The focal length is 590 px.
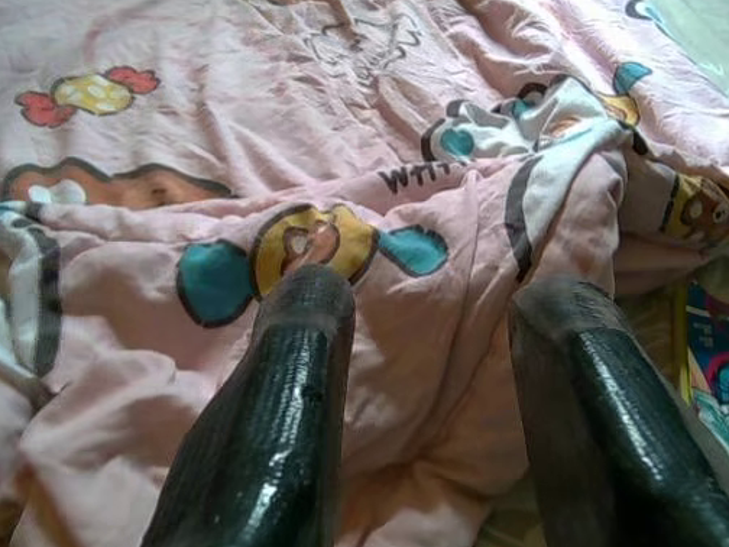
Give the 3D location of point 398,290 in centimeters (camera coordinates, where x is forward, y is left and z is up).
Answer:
(28.6, -1.7, -0.8)

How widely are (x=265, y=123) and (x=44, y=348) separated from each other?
0.303m

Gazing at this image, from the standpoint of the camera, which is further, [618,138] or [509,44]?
[509,44]

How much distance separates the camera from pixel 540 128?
0.504m

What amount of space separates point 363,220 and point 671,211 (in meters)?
0.199

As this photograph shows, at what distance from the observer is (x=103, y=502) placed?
21.6 centimetres

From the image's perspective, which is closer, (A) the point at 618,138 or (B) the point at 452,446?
(B) the point at 452,446

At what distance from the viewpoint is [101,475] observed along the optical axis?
0.224 meters

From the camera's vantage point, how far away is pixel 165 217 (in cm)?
34.1

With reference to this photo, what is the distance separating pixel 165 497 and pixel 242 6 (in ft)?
2.437

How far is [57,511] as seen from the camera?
0.210 metres

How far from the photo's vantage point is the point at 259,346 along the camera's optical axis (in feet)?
0.239

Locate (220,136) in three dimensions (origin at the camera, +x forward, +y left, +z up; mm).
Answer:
(499, 121, 115)

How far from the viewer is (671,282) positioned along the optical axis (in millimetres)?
402

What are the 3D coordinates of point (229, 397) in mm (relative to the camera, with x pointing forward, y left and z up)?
(66, 15, -14)

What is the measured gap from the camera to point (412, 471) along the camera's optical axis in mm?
292

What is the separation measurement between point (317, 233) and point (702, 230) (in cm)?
25.3

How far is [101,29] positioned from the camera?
610 millimetres

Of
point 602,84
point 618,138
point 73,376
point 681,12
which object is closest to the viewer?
point 73,376

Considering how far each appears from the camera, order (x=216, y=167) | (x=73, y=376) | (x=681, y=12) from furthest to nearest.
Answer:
(x=681, y=12), (x=216, y=167), (x=73, y=376)

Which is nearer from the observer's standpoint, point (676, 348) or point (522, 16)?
point (676, 348)

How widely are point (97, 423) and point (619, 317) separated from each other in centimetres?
21.8

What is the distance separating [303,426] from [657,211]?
359 mm
